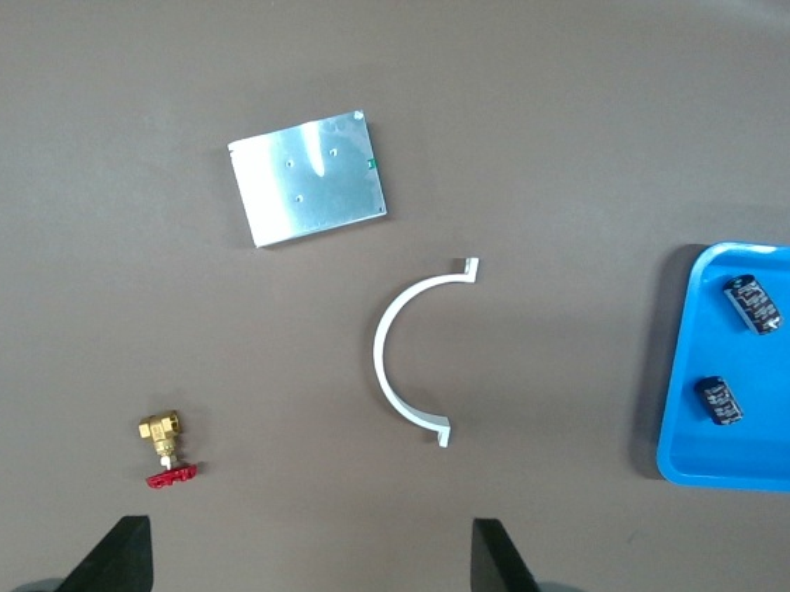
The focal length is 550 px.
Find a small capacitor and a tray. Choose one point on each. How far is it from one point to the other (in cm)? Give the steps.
Small capacitor: pixel (713, 392), depth ~ 57.5 cm
Tray: pixel (744, 455), depth ~ 61.0 cm
Gap in the image plane ~ 9.5 cm
Depth gap = 61.0 - 57.5 = 3.5 cm
Distance = sqrt(gap in the image plane**2 + depth gap**2) = sqrt(9.5**2 + 3.5**2) = 10.1 cm
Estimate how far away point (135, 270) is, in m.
0.557
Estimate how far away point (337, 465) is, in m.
0.599
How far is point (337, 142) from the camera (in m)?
0.506
